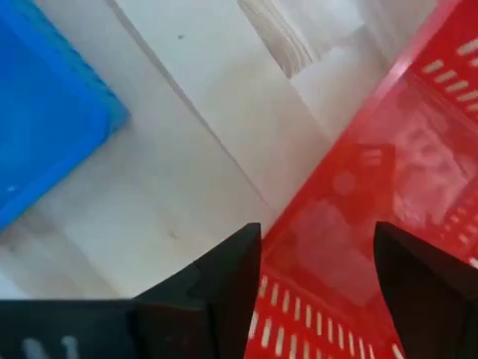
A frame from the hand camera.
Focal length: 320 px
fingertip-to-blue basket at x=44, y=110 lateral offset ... Left 124 millimetres.
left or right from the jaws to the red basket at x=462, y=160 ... Right.
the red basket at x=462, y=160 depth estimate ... 162 millimetres.
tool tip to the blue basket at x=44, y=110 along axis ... 55 millimetres.
